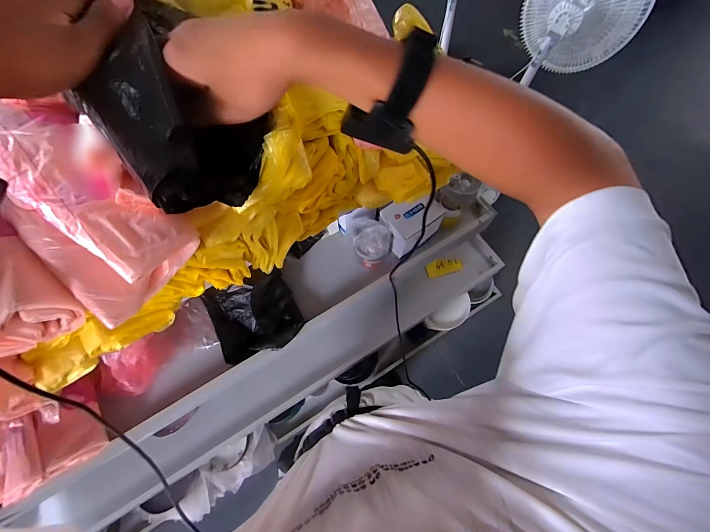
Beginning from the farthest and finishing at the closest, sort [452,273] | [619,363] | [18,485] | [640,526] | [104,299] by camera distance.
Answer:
1. [452,273]
2. [18,485]
3. [104,299]
4. [619,363]
5. [640,526]

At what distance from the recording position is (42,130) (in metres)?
0.306

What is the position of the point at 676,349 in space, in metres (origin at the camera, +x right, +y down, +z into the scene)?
(0.178, 0.047, 0.172)

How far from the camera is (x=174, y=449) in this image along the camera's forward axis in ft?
3.687

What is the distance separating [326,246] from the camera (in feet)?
2.592

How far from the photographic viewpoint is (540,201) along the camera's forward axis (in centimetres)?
26.1

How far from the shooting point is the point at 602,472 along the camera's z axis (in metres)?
0.174

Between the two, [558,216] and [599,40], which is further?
[599,40]

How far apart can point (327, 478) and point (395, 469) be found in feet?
0.287

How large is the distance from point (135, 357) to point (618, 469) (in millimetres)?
754

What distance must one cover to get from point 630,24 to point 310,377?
185.5 centimetres

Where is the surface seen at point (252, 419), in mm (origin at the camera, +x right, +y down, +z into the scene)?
(-422, 628, 1266)

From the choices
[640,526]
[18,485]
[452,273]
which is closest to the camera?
[640,526]

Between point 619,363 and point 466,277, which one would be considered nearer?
point 619,363

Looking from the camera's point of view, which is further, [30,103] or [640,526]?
[30,103]

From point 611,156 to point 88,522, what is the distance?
1.517m

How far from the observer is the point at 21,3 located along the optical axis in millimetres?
209

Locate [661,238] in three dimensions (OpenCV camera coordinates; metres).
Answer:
(0.205, -0.019, 0.208)

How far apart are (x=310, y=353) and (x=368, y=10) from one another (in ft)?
3.754

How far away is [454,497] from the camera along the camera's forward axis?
219 mm

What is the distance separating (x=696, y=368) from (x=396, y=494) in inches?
8.33

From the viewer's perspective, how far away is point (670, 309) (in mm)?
184

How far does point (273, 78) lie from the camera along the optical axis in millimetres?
217
